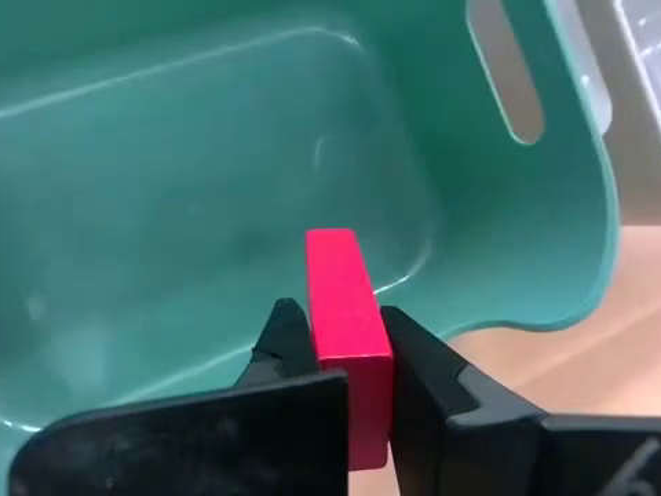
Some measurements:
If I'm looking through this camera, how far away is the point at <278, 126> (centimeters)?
17.3cm

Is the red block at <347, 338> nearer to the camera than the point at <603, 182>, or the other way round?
the red block at <347, 338>

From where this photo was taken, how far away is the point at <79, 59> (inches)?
6.1in

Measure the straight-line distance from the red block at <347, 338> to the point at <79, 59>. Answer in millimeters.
140mm

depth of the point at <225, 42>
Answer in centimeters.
16.9cm

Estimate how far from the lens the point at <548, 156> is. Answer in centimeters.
12.6cm

